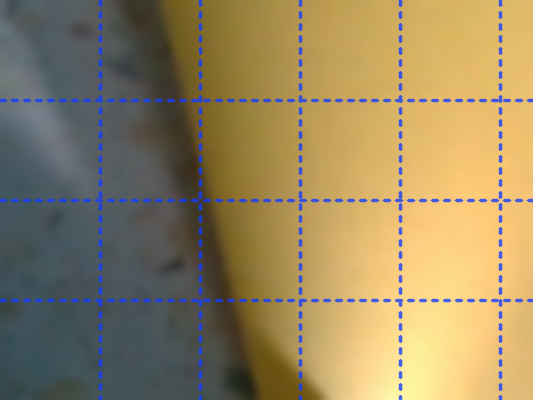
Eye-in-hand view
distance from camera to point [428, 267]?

4 inches

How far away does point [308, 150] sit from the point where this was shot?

3 inches

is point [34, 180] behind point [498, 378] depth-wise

No

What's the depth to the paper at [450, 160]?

4 inches

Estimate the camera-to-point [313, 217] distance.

3 inches

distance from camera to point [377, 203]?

3 inches

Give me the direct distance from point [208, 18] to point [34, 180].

1 inch

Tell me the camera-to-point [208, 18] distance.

3 inches

